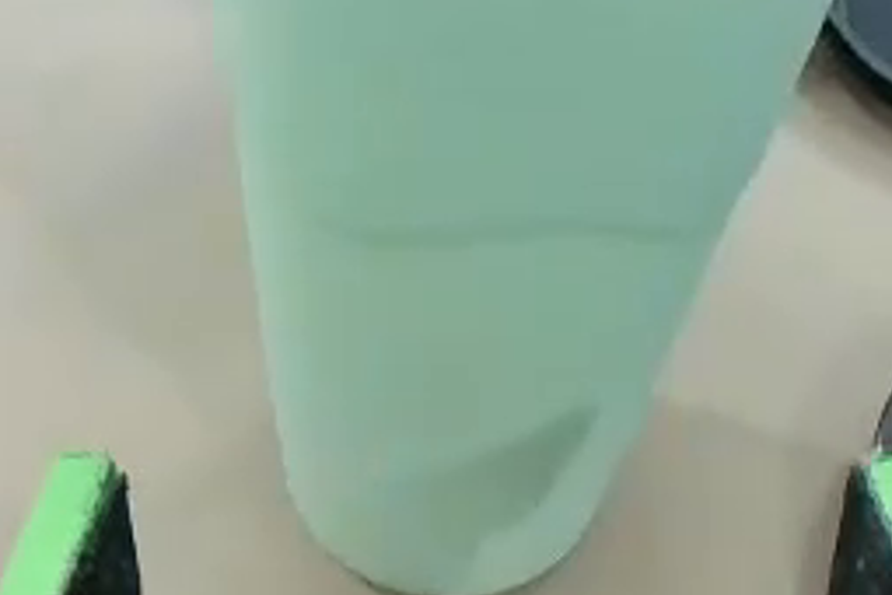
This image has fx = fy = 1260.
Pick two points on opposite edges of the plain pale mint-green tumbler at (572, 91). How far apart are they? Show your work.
Physical span ≈ 7.0 cm
Edges: (239, 130), (799, 65)
Span in the image = √((799 - 239)² + (130 - 65)²) = 564 px
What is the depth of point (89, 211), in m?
0.30
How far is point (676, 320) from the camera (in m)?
0.18
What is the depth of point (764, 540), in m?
0.25
